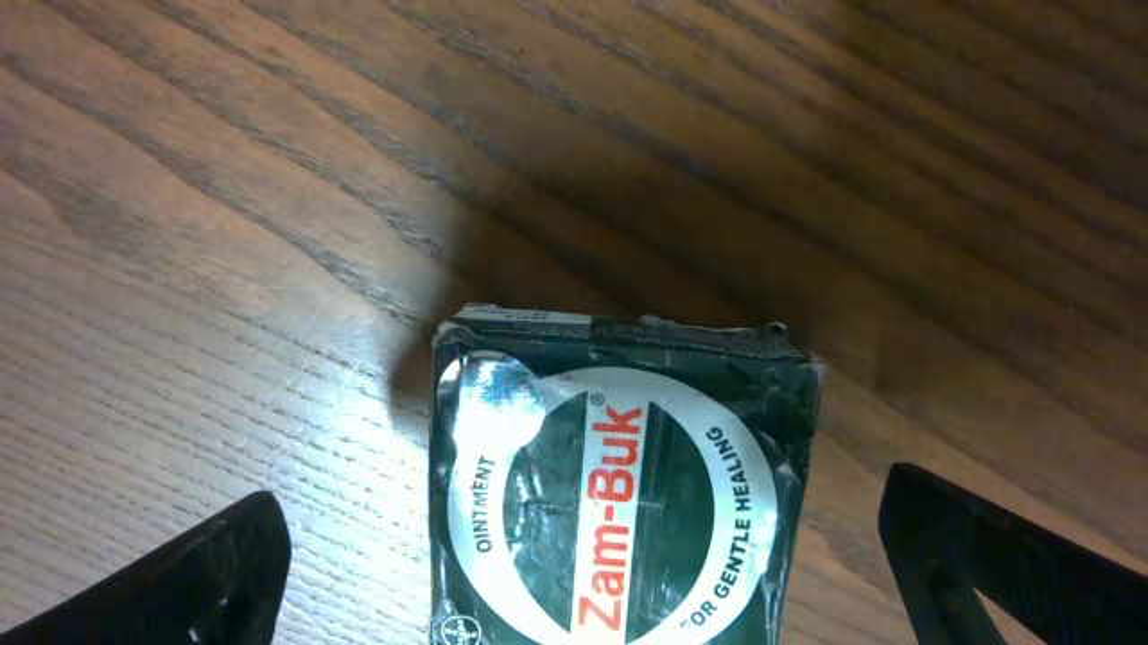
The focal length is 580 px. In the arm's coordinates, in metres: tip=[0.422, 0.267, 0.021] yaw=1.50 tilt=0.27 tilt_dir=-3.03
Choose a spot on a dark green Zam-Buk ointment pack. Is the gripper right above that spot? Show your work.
Dark green Zam-Buk ointment pack: pixel (619, 484)
Going straight down, the gripper lands at: (567, 532)
Error right in the picture ~ 0.008 m
Error up in the picture ~ 0.009 m
Picture right, in the arm's axes = (cos(yaw), sin(yaw)) = (cos(1.50), sin(1.50)) = (0.071, 0.997)
Picture up, in the arm's axes = (-sin(yaw), cos(yaw)) = (-0.997, 0.071)
Move = error right * picture right + error up * picture up = 0.008 * (0.071, 0.997) + 0.009 * (-0.997, 0.071) = (-0.008, 0.009) m
Goal = tip + move = (0.422, 0.267) + (-0.008, 0.009) = (0.414, 0.276) m
Length of the move = sqrt((-0.008)**2 + 0.009**2) = 0.012 m
Lined up (within 0.02 m)? 0.012 < 0.02, so yes
